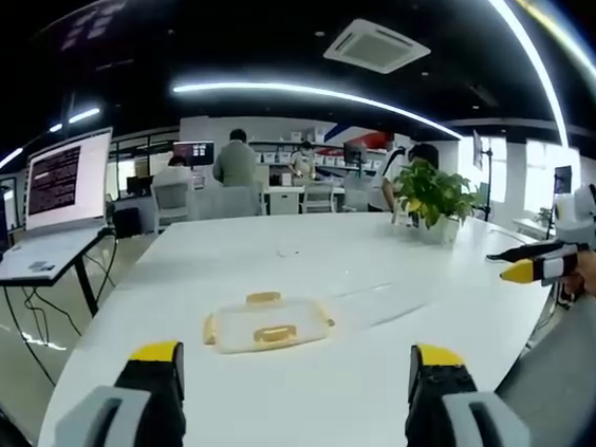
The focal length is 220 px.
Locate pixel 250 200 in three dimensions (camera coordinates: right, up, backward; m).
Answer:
(-0.327, 0.164, -1.529)

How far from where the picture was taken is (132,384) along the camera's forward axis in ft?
0.166

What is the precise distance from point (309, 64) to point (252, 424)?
409.4 cm

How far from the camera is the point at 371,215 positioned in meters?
1.354

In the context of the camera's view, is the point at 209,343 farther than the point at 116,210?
No

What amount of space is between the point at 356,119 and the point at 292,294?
260.98 inches

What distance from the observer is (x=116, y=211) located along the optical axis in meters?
3.423

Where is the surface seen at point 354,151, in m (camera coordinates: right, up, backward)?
(1.218, 1.576, -4.570)

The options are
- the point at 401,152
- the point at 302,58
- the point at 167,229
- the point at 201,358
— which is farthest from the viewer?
the point at 302,58

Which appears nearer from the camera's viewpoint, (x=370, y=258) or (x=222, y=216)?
(x=370, y=258)

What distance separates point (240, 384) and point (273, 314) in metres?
0.155

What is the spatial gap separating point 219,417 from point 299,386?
0.104 metres

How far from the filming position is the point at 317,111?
5.639 meters

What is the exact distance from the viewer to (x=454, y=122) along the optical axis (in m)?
4.239

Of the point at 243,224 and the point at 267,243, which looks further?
the point at 243,224

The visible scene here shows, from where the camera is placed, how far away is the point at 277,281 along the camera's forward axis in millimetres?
483

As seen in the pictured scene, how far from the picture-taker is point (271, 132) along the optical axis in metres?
5.601

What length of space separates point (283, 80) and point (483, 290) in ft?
14.643

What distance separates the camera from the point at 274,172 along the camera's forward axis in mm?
5620

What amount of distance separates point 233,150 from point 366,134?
16.888 feet

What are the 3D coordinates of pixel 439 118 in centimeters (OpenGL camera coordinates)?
(360.5, 279.5, -444.2)

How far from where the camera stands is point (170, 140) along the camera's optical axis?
16.322 feet

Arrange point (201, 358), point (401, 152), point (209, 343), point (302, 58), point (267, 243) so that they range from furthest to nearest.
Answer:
1. point (302, 58)
2. point (401, 152)
3. point (267, 243)
4. point (209, 343)
5. point (201, 358)
